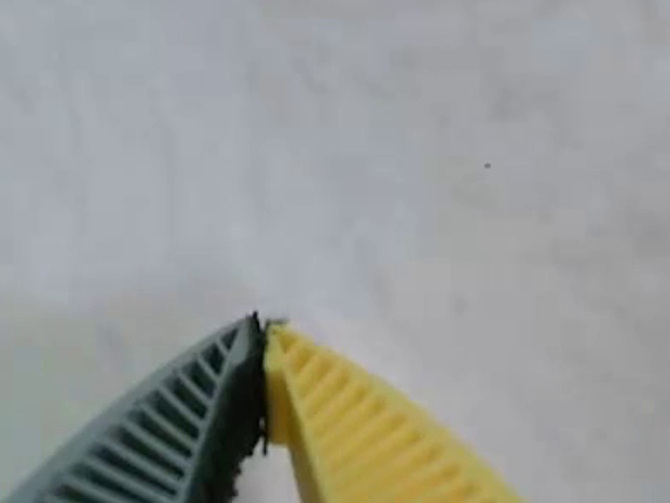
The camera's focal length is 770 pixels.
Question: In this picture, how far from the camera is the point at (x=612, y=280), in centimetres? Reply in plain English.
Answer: The point at (x=612, y=280) sits about 14.2 cm away.

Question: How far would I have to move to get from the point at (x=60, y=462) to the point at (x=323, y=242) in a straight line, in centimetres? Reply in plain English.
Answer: Around 6.5 cm, point to point.

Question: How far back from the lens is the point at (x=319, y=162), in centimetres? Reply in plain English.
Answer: That's 14.7 cm.

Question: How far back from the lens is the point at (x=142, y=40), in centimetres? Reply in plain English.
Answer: I'd say 15.2 cm.

